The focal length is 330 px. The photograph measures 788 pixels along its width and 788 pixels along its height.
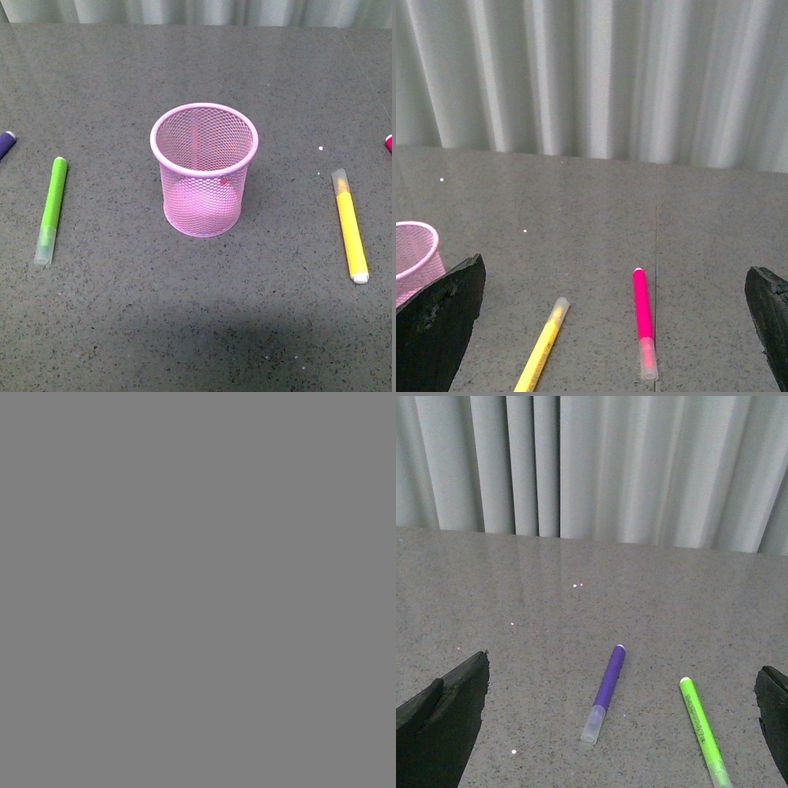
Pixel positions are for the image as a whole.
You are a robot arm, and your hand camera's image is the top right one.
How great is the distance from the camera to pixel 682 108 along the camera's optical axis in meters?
0.642

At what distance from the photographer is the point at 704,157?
27.09 inches

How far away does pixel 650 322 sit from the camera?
13.32 inches

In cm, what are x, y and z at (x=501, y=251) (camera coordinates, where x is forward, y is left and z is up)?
(44.2, 12.3, -7.6)

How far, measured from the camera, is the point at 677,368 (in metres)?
0.301

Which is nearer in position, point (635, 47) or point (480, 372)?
point (480, 372)

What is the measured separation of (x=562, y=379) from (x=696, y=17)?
22.91 inches

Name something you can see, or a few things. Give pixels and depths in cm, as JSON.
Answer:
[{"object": "pink pen", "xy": [643, 313], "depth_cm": 34.6}]

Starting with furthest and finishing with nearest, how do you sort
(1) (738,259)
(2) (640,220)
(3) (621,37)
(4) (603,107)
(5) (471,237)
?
(4) (603,107) → (3) (621,37) → (2) (640,220) → (5) (471,237) → (1) (738,259)

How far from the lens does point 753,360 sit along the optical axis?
309 mm

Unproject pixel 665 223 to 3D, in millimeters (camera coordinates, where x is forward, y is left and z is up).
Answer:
(497, -111, -43)

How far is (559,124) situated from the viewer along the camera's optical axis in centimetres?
69.6

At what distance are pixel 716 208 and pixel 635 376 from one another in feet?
1.068

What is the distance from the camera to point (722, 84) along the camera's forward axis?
607mm

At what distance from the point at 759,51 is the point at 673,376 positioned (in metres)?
0.535

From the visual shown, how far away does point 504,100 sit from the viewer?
0.682m

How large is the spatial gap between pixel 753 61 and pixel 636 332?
1.642 feet
